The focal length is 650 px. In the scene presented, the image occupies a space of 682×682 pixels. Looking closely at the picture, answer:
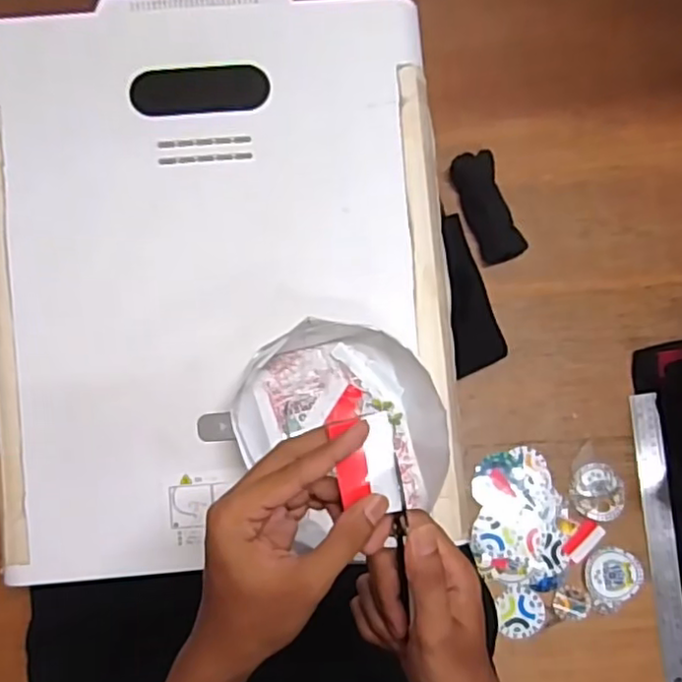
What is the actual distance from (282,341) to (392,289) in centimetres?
11.8

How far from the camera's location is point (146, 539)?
1.710ft

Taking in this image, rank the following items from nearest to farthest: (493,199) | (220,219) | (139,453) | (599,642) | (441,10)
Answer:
(139,453), (220,219), (599,642), (493,199), (441,10)

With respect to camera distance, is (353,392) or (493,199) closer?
(353,392)

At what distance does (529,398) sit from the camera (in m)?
0.76

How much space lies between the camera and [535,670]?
2.196 feet

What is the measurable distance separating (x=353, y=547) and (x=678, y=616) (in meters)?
0.53

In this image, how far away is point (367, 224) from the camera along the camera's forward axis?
0.61m

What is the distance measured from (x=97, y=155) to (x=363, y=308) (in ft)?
0.89

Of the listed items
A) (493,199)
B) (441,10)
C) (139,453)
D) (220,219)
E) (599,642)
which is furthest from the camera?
(441,10)

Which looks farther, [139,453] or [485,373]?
[485,373]

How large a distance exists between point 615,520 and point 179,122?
604mm

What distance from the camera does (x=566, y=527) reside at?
709mm

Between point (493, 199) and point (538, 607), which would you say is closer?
point (538, 607)

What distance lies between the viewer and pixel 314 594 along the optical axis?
13.36 inches

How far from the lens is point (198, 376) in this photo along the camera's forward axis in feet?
1.88

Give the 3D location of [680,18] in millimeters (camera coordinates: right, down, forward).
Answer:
(410, -373, 905)

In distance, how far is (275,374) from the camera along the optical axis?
568mm

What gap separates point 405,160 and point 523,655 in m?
0.52

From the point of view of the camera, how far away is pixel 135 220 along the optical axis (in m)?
0.61

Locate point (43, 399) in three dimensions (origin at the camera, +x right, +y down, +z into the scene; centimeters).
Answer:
(-25.7, 5.3, 56.1)

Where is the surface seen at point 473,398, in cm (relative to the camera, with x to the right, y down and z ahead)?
(15.1, 7.1, 75.3)

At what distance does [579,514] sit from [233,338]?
0.43 meters
